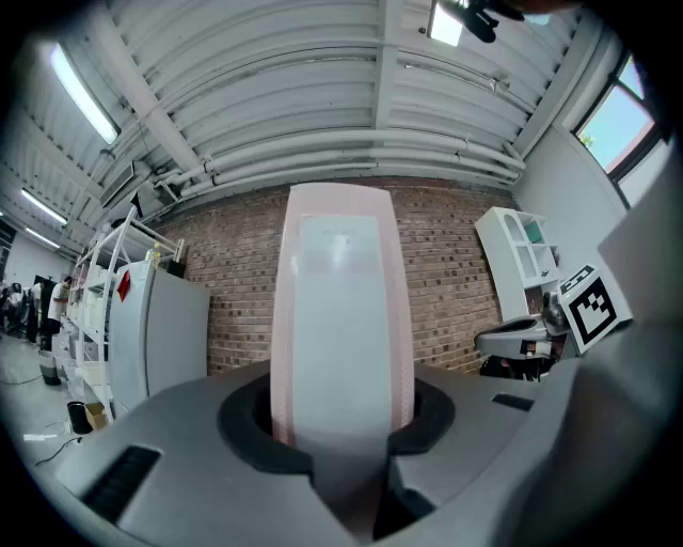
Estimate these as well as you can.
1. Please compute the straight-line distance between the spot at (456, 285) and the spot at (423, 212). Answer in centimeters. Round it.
approx 71 centimeters
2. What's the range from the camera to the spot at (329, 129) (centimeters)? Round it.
123 centimeters.
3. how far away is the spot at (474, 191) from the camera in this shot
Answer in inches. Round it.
It's about 56 inches away.
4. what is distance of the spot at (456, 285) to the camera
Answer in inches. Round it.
Maybe 43 inches.
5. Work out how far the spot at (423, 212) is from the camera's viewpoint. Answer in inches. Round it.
About 52 inches from the camera.
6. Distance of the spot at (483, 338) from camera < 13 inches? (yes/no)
yes
